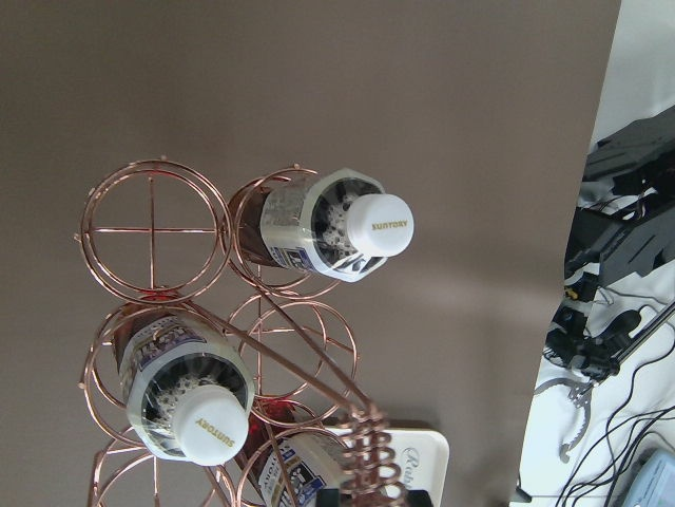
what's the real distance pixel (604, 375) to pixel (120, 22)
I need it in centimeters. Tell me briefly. They're about 77.9 cm apart.
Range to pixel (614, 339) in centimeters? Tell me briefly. Pixel (614, 339) sits about 78.9 cm away.
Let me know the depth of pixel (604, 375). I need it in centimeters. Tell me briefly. Its depth is about 73.9 cm.
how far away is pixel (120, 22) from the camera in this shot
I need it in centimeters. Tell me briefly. Maybe 46.6 cm.
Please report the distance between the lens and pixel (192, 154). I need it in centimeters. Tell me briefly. The camera is 50.1 cm from pixel (192, 154).
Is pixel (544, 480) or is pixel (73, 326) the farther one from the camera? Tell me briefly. pixel (544, 480)
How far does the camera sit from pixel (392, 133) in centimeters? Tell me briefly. The depth is 58.0 cm.
